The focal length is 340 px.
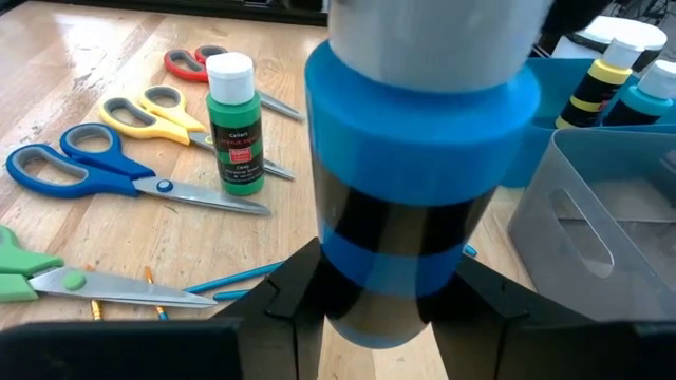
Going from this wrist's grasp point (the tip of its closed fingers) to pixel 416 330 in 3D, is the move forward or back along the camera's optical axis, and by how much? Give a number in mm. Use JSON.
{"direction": "back", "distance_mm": 20}

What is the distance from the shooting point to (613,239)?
0.541 feet

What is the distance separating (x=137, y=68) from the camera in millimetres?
377

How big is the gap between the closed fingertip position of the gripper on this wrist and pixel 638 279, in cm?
13.1

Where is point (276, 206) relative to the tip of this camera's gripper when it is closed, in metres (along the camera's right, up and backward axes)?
(-0.058, 0.009, -0.148)

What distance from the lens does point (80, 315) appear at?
18.5 centimetres

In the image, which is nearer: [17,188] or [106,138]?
[17,188]

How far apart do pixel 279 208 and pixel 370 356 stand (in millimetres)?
121

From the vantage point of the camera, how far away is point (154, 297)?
0.190 metres

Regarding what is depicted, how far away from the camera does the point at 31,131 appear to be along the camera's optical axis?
0.934 feet

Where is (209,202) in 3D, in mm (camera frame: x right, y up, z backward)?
(-93, -6, -245)

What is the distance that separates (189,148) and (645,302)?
1.019 feet

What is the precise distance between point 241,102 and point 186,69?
224 millimetres

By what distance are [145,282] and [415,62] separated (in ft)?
0.679

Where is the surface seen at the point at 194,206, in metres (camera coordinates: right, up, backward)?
(-0.105, -0.010, -0.248)

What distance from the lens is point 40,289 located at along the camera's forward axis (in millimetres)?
185

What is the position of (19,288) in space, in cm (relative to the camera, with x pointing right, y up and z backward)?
(-17.2, -5.1, -18.3)

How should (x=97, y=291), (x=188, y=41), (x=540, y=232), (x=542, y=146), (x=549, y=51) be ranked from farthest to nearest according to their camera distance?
(x=549, y=51) > (x=188, y=41) > (x=542, y=146) > (x=540, y=232) > (x=97, y=291)

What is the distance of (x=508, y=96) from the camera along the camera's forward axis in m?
0.048

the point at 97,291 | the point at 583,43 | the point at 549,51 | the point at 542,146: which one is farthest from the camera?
the point at 583,43

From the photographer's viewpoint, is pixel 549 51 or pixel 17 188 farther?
pixel 549 51

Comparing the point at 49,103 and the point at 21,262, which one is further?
the point at 49,103

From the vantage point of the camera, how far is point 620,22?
1.621 metres

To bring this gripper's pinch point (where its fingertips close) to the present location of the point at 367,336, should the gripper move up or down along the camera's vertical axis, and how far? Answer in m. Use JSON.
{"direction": "down", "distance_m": 0.018}

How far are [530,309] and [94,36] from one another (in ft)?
1.765

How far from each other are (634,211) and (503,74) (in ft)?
1.136

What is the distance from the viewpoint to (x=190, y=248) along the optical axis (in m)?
0.222
